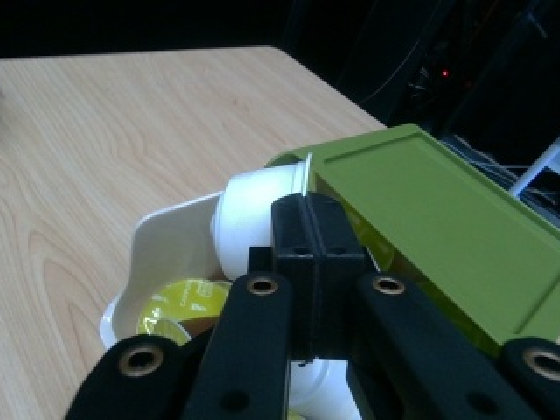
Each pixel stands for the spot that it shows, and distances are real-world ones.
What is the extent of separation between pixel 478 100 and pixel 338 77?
54.1 centimetres

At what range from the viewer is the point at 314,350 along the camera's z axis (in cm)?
8.4

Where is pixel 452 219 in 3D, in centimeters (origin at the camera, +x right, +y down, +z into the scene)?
(9.1, 0.5, 20.3)

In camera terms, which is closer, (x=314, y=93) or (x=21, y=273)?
(x=21, y=273)

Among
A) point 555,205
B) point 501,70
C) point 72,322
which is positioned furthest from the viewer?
point 555,205

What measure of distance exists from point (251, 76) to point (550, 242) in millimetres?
443

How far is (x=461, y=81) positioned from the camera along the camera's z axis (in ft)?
6.09

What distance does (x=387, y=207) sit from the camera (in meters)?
0.19

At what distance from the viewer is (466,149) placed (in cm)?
201.0

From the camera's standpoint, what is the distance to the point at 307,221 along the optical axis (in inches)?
3.87

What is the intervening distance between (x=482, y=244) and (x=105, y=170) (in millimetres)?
292

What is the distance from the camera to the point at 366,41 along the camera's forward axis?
1.34 meters

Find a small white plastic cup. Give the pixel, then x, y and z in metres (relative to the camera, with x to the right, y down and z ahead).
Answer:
(258, 221), at (-0.008, 0.004, 0.132)

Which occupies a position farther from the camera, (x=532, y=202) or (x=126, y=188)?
(x=532, y=202)

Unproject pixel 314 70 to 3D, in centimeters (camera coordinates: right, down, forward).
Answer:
(13.2, -54.4, 149.0)

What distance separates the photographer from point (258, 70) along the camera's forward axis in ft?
1.89

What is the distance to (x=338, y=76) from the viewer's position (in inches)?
55.79

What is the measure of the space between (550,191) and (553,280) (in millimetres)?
1957
